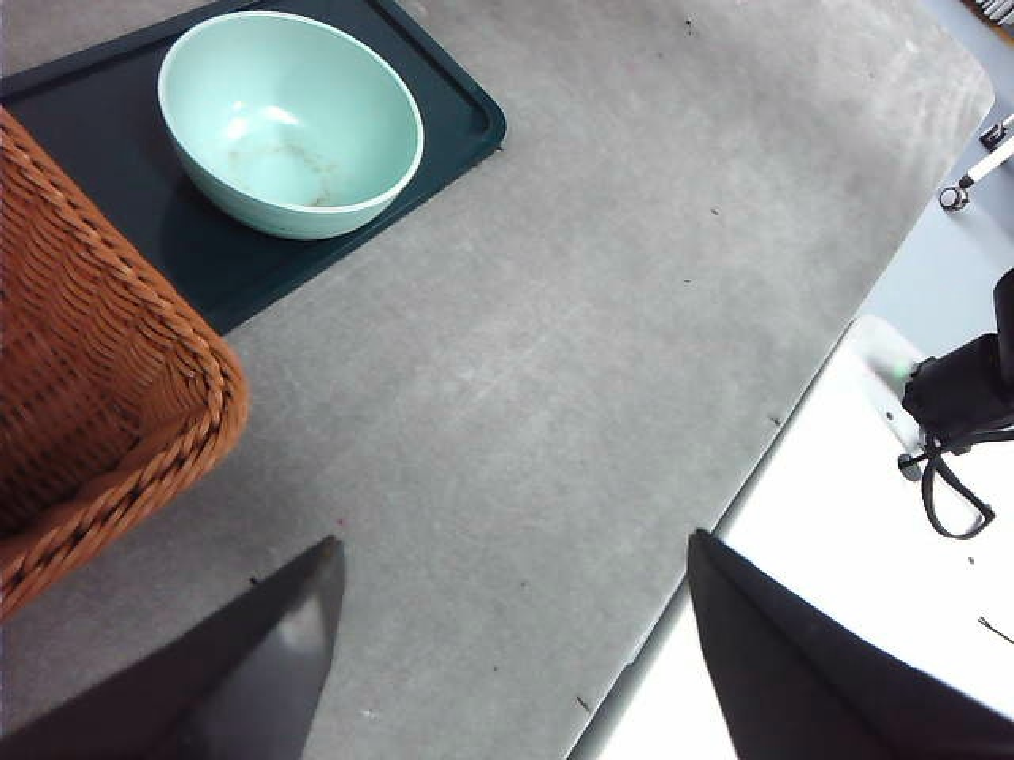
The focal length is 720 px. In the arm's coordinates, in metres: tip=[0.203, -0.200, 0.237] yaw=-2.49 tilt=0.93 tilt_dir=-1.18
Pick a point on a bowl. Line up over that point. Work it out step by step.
Bowl: at (290, 121)
Spot straight below the gripper: (353, 699)
Offset right in the image: about -0.069 m
Offset up in the image: about 0.288 m
Image right, in the arm's axes = (cos(yaw), sin(yaw)) = (cos(-2.49), sin(-2.49)) = (-0.795, -0.606)
Image up, in the arm's axes = (-sin(yaw), cos(yaw)) = (0.606, -0.795)
Move = offset right * image right + offset up * image up = -0.069 * (-0.795, -0.606) + 0.288 * (0.606, -0.795) = (0.229, -0.187) m
New position = tip + move = (0.203, -0.200) + (0.229, -0.187) = (0.432, -0.387) m
Distance to move = sqrt(0.229^2 + (-0.187)^2) = 0.296 m
Lined up already (within 0.02 m)? 0.296 >= 0.02, so no
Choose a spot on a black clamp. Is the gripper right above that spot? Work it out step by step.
Black clamp: at (960, 406)
Spot straight below the gripper: (353, 699)
Offset right in the image: about 0.366 m
Offset up in the image: about 0.183 m
Image right, in the arm's axes = (cos(yaw), sin(yaw)) = (cos(-2.49), sin(-2.49)) = (-0.795, -0.606)
Image up, in the arm's axes = (-sin(yaw), cos(yaw)) = (0.606, -0.795)
Move = offset right * image right + offset up * image up = 0.366 * (-0.795, -0.606) + 0.183 * (0.606, -0.795) = (-0.180, -0.367) m
New position = tip + move = (0.203, -0.200) + (-0.180, -0.367) = (0.023, -0.567) m
Distance to move = sqrt((-0.180)^2 + (-0.367)^2) = 0.409 m
Lined up (within 0.02 m)? 0.409 >= 0.02, so no
